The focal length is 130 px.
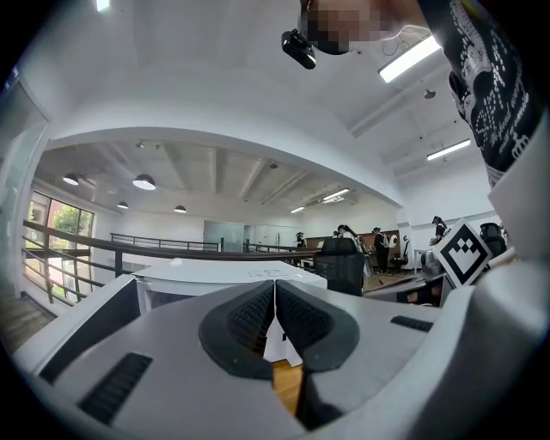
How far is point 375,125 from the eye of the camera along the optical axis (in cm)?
214.2

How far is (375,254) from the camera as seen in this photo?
134.51 inches

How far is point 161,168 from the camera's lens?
3.528 m

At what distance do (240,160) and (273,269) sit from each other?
4.275 m

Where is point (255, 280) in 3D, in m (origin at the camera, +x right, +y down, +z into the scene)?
(-0.042, 0.143, 0.268)

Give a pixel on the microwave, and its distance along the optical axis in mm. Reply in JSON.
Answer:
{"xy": [224, 276], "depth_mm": 282}

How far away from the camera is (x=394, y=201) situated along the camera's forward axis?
2777 mm

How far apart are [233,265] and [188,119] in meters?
1.575

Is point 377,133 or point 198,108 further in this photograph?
point 377,133

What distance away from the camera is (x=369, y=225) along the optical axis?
3.824m

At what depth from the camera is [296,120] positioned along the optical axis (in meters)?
1.742

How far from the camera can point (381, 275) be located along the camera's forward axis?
293.3 cm

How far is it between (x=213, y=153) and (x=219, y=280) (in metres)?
4.187

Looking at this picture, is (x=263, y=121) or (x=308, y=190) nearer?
(x=263, y=121)

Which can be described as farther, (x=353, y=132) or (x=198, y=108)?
(x=353, y=132)

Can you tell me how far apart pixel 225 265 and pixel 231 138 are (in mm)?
1362

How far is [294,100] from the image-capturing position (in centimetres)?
182.9

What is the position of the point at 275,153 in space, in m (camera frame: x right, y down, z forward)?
(0.009, -0.784, 1.508)
